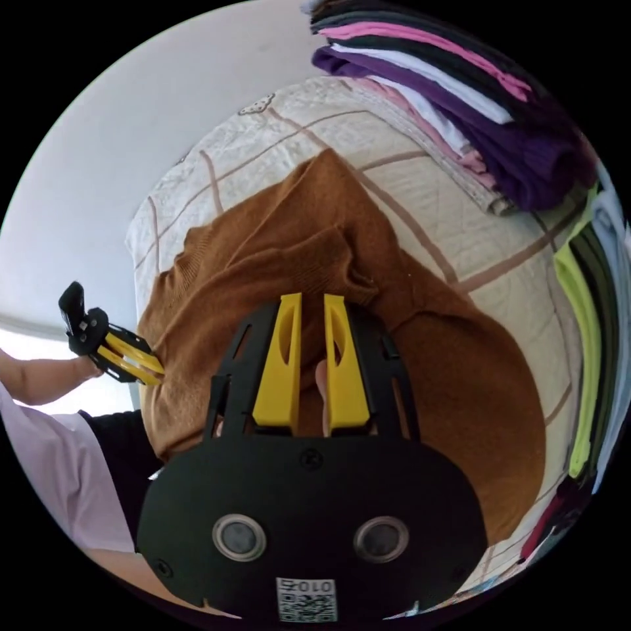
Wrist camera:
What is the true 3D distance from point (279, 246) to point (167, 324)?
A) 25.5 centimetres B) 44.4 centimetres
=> A)
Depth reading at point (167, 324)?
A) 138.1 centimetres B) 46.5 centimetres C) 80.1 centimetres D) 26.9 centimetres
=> D)
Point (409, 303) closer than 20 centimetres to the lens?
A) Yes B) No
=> A)
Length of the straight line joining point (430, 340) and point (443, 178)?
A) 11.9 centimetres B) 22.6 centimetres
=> B)
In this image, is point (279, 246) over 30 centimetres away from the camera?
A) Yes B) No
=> B)
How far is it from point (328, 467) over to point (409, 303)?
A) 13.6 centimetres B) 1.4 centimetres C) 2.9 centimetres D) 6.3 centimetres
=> A)
